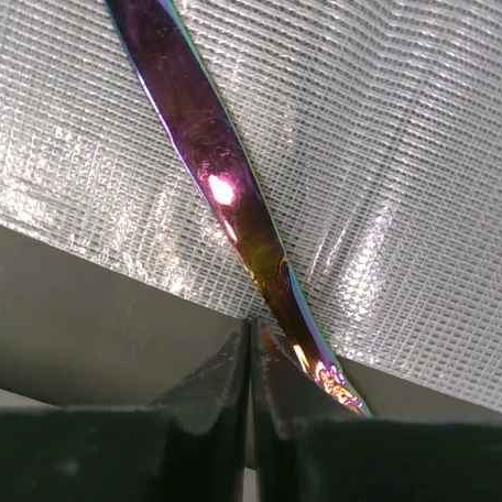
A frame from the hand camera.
Moving straight along its axis, the tool tip reaches the level of the iridescent knife after 4.3 cm.
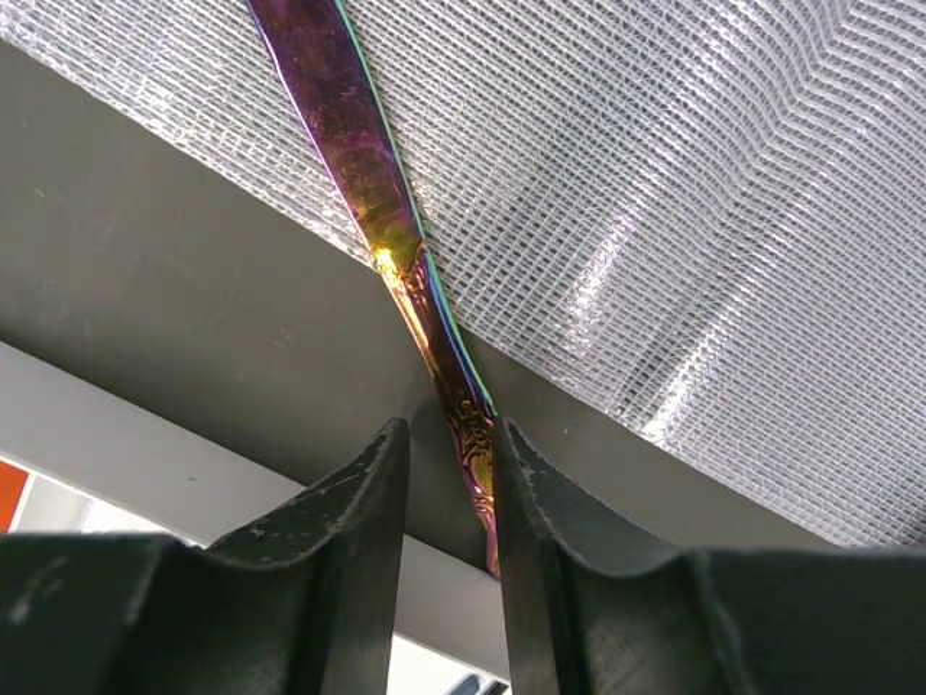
Moving straight along its axis, the tool tip reaches the level of the iridescent serrated knife after 5.3 cm.
